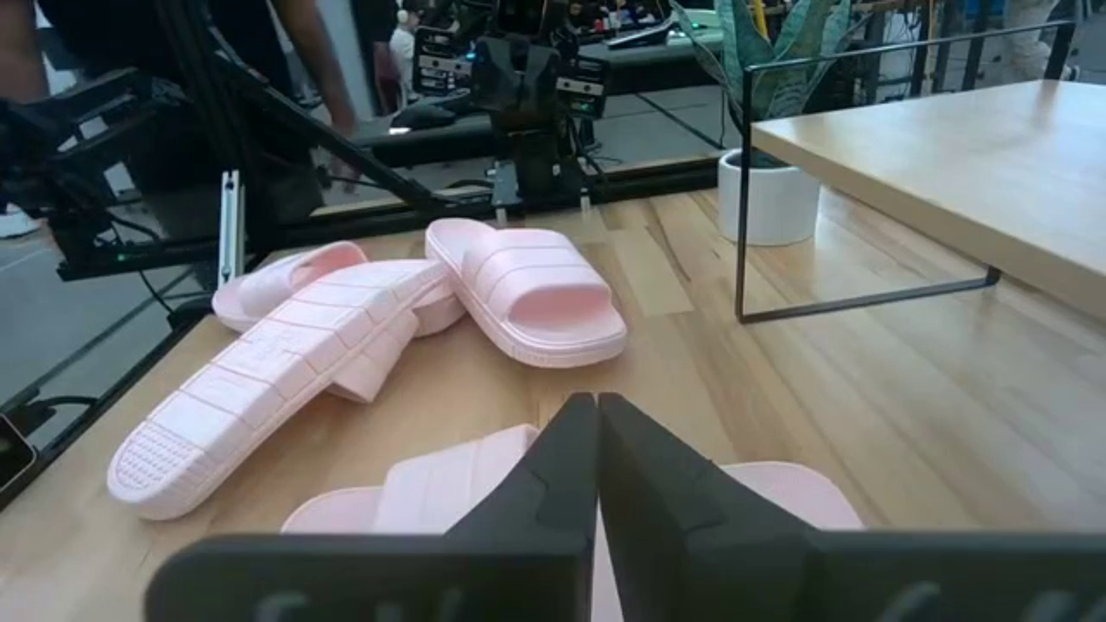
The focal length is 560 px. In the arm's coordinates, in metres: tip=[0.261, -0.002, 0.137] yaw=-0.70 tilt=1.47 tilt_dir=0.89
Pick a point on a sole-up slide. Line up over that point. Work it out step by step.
Sole-up slide: pixel (273, 368)
Going straight down, the gripper lands: below the picture
Offset right in the picture ≈ -0.197 m
Offset up in the picture ≈ 0.208 m
Picture right, in the arm's axes = (cos(yaw), sin(yaw)) = (cos(-0.70), sin(-0.70)) = (0.765, -0.644)
Picture up, in the arm's axes = (-sin(yaw), cos(yaw)) = (0.644, 0.765)
Move = offset right * picture right + offset up * picture up = -0.197 * (0.765, -0.644) + 0.208 * (0.644, 0.765) = (-0.017, 0.286) m
Target = tip + move = (0.261, -0.002) + (-0.017, 0.286) = (0.244, 0.284) m
Length of the move = sqrt((-0.017)^2 + 0.286^2) = 0.287 m
Lined up before the move (within 0.02 m)? 0.287 >= 0.02, so no
